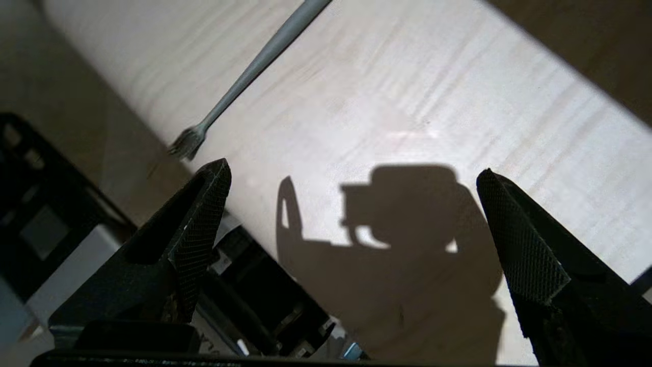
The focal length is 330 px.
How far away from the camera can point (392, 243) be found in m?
0.195

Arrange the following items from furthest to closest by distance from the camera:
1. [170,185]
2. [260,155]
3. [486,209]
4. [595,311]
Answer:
1. [170,185]
2. [260,155]
3. [486,209]
4. [595,311]

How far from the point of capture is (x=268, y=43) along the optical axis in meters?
0.207

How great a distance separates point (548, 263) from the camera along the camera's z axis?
0.079m

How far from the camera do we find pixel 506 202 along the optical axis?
0.326 feet

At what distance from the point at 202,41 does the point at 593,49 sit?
0.772 ft

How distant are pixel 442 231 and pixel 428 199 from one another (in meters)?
0.020

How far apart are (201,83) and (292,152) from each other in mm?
80

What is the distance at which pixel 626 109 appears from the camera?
0.174 metres

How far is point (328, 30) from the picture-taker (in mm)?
206

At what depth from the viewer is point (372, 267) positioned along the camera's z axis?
197 millimetres

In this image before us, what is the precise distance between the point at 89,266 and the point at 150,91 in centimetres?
27.3

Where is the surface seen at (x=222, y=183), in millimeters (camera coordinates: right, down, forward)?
(-35, 0, 110)

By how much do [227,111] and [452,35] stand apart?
147mm

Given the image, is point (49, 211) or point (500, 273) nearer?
point (500, 273)

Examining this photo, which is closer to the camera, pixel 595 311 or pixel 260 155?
pixel 595 311

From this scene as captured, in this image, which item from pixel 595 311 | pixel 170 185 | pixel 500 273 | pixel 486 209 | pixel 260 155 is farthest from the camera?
pixel 170 185

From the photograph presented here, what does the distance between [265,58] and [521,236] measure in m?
0.177

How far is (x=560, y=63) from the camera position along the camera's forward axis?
0.181 meters

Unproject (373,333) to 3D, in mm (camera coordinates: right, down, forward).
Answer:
(28, 91, 197)

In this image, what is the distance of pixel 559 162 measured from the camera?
7.07 inches

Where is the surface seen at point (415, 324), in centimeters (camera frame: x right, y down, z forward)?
(5.2, 8.3, 19.2)

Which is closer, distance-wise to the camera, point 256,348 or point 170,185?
point 256,348
